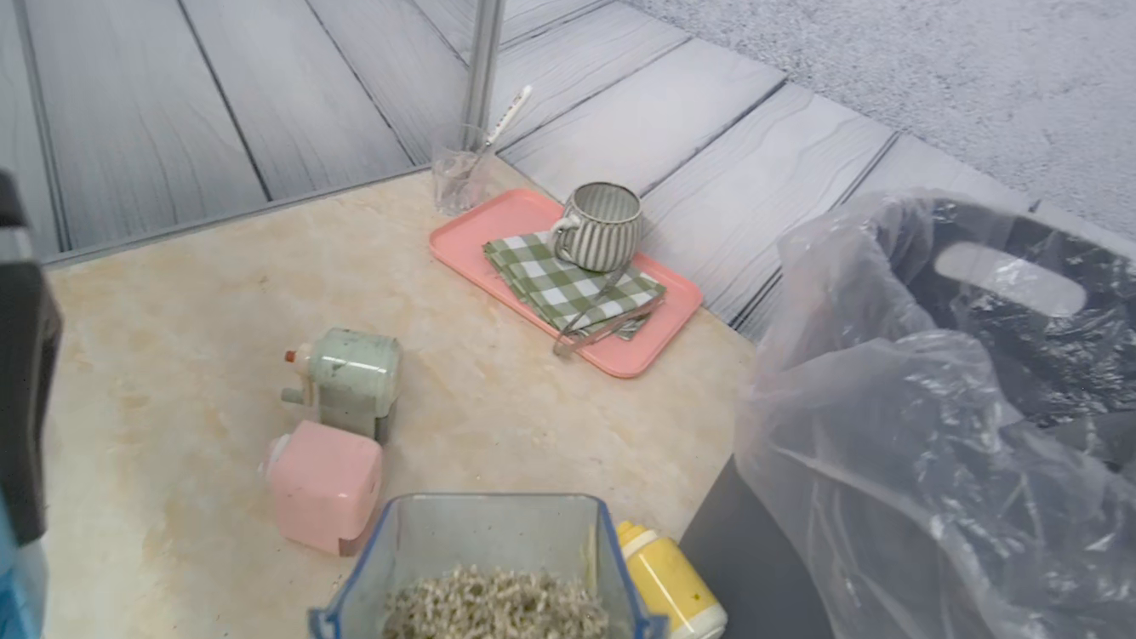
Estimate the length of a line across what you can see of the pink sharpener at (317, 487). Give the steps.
Real size: about 7.9 cm
Opposite edges: (302, 542), (335, 428)
Apparent size = sqrt((335 - 302)^2 + (542 - 428)^2) = 119 px
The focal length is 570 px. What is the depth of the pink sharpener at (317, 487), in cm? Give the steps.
Distance = focal length * real size / apparent size = 570 * 7.9 / 119 = 37.8 cm
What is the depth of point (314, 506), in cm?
37.5
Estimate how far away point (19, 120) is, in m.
0.548
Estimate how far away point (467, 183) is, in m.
0.738
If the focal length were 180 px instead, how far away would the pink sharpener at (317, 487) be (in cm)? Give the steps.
Distance = focal length * real size / apparent size = 180 * 7.9 / 119 = 11.9 cm
